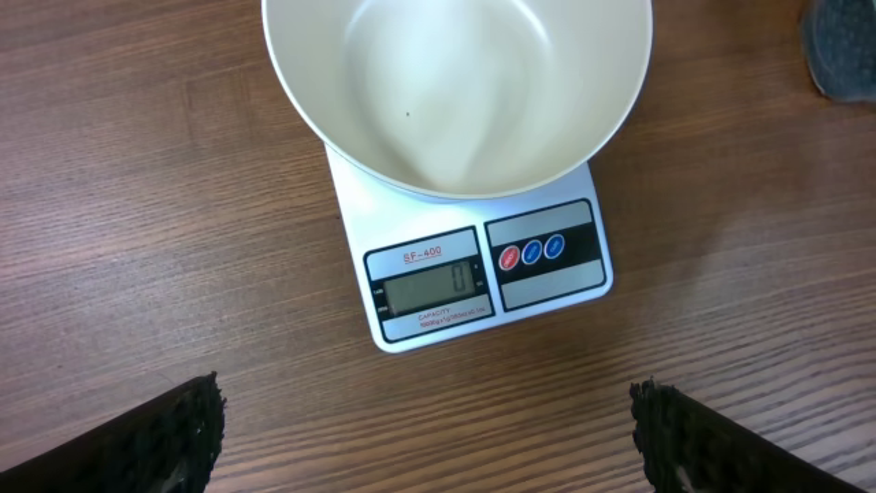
| left or right from the gripper to the scale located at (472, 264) | right |
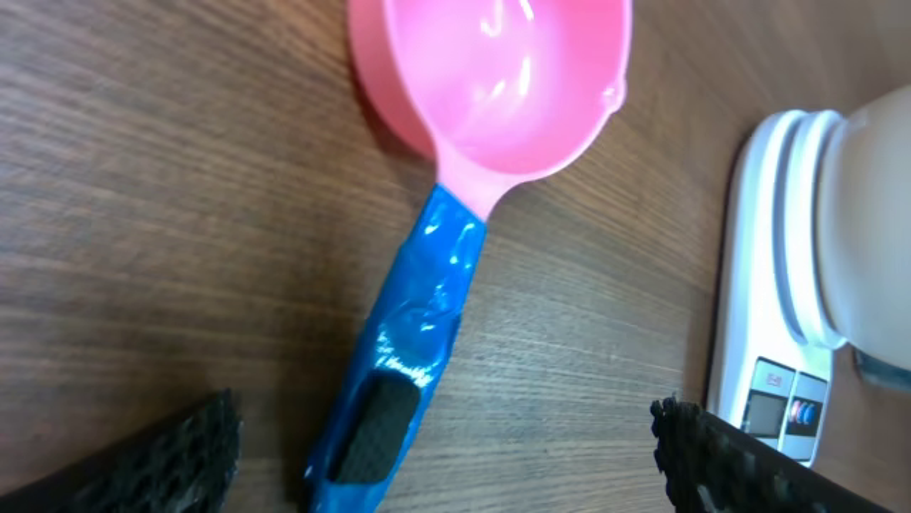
| left or right from the gripper to the scale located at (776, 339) | right |
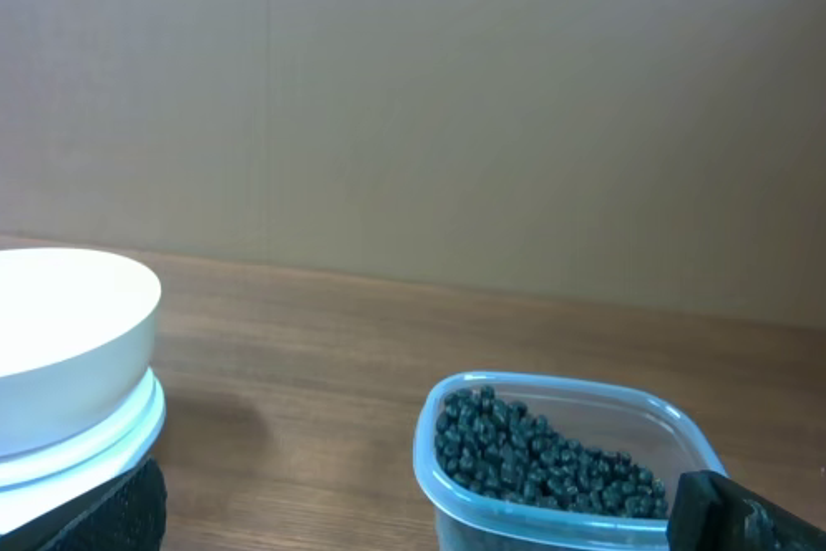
| left or right from the gripper to the white bowl located at (29, 321) | left |
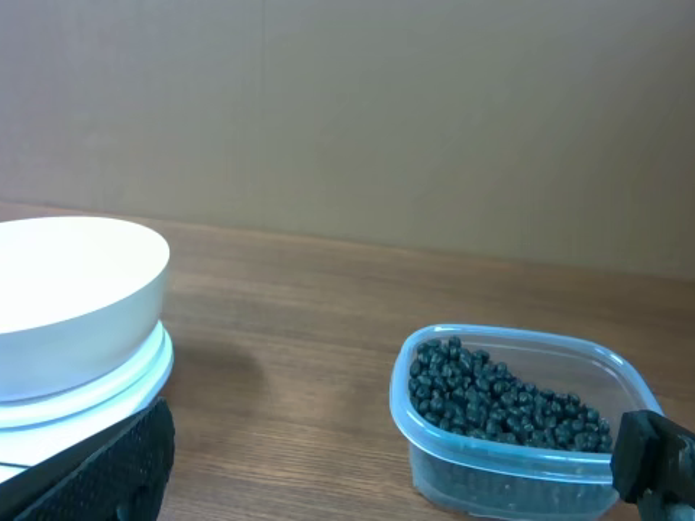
| left or right from the gripper to the white bowl located at (54, 280) | left |
